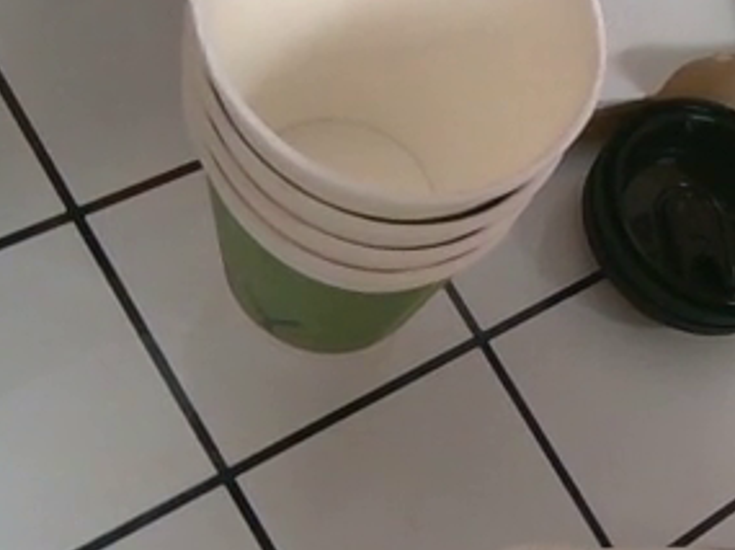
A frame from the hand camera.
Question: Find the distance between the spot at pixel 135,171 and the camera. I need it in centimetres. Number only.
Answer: 36.7

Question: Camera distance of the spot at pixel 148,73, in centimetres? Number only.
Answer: 38.1

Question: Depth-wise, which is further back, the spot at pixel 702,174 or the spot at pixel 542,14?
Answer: spot at pixel 702,174

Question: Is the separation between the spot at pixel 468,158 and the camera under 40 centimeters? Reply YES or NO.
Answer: YES

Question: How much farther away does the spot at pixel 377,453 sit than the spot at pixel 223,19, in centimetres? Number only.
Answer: 10.4

